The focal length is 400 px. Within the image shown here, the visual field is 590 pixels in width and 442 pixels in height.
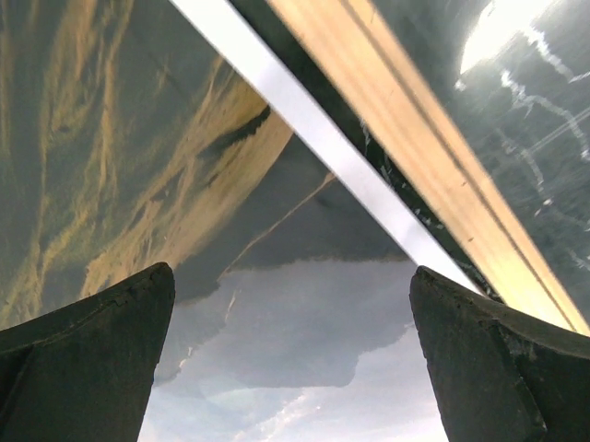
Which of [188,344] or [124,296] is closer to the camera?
[124,296]

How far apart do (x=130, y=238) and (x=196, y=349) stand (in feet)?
0.260

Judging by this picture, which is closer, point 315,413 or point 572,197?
point 572,197

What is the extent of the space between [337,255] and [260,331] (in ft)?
0.219

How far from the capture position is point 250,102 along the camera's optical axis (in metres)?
0.136

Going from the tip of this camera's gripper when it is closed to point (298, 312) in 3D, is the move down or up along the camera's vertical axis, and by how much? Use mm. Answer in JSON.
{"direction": "down", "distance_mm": 26}

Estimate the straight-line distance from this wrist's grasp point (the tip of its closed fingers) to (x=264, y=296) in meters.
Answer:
0.047

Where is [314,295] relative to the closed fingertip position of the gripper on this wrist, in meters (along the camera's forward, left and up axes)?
(0.037, -0.011, -0.015)

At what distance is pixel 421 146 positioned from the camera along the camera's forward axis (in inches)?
5.43

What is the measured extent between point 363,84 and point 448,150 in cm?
3.8

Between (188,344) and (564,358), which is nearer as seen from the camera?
(564,358)

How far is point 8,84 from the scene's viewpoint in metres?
0.144

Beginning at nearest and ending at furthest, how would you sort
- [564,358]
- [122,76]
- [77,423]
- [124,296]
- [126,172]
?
[564,358] → [77,423] → [124,296] → [122,76] → [126,172]

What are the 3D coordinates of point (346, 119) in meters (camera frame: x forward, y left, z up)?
(0.137, -0.018, 0.035)

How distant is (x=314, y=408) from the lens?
0.244m

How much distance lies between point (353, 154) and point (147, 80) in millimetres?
75

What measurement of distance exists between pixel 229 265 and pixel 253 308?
0.096ft

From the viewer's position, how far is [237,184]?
6.15 inches

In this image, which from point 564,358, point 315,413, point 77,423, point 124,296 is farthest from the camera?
point 315,413

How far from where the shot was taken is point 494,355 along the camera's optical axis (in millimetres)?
86

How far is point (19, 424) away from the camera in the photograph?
67 mm

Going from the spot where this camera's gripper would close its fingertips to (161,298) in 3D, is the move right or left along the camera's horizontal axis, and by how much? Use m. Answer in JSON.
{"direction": "left", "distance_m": 0.044}

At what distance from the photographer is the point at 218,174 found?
0.507ft

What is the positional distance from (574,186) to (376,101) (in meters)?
0.080

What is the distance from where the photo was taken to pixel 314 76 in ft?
0.427

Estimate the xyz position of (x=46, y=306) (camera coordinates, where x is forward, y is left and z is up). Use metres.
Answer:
(0.217, 0.136, -0.047)

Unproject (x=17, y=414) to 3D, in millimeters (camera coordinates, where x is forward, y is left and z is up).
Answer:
(66, 47, -33)
